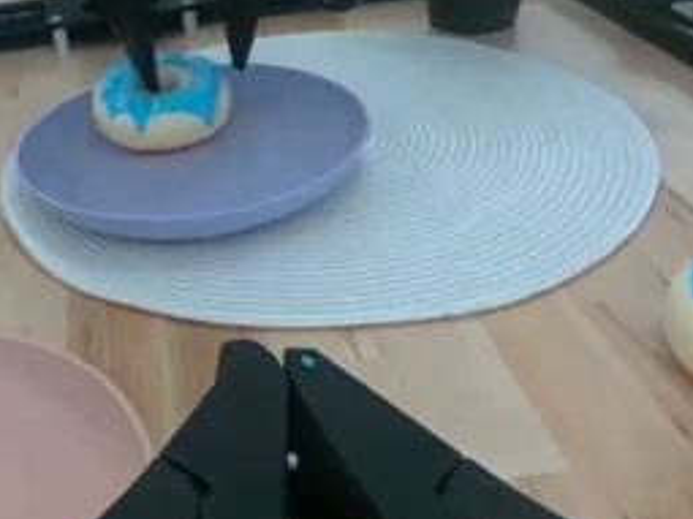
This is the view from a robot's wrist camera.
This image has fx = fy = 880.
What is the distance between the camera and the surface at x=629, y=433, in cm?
I'd say 33.2 centimetres.

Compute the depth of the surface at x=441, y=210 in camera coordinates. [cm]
It's about 46.0 centimetres away.

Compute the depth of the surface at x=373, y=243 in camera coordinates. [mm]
About 433 millimetres.

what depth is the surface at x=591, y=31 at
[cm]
Estimated at 67.4 centimetres.

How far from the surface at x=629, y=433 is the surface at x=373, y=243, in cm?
About 14.9 centimetres.

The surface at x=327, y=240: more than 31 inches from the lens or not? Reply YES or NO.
NO

